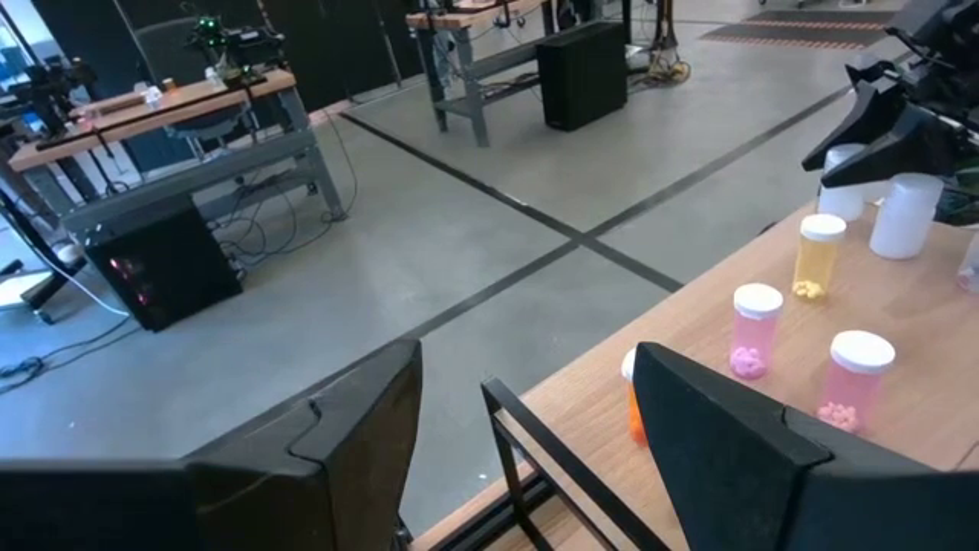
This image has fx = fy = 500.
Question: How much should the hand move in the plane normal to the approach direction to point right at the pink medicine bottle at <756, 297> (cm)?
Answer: right 14.9 cm and down 5.7 cm

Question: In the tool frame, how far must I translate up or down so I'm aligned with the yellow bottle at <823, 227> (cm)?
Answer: down 2.8 cm

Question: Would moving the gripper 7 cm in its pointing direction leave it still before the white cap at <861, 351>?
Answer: yes

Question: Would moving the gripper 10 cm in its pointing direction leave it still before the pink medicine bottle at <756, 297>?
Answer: yes

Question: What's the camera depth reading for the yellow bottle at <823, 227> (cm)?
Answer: 34.5 cm

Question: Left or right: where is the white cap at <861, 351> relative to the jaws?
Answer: right

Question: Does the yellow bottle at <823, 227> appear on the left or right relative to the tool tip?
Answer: right

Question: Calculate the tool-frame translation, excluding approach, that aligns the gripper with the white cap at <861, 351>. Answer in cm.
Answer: right 18.0 cm and down 6.6 cm

